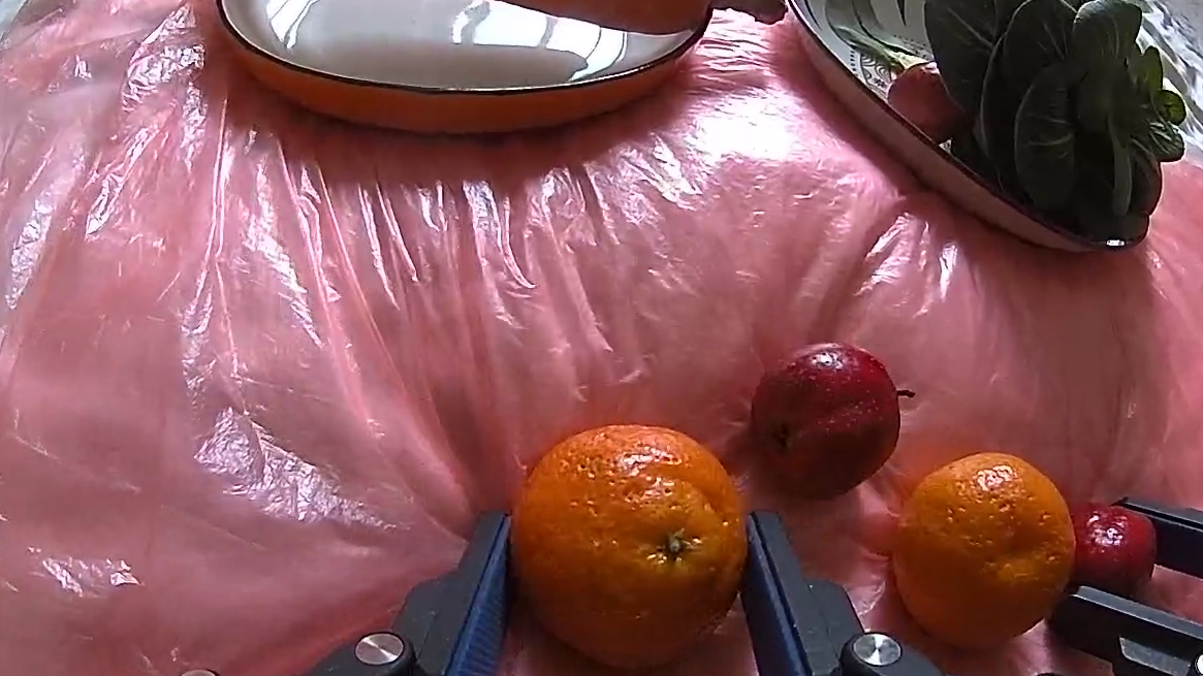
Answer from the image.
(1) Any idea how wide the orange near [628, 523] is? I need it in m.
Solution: Somewhere near 0.040 meters.
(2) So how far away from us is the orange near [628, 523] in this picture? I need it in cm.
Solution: It's roughly 9.8 centimeters from the lens.
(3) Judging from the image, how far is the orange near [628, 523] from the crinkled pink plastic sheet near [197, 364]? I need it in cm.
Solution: I'd say 8.6 centimeters.
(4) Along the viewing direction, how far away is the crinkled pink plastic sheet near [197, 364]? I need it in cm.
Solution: 10.2 centimeters, roughly.
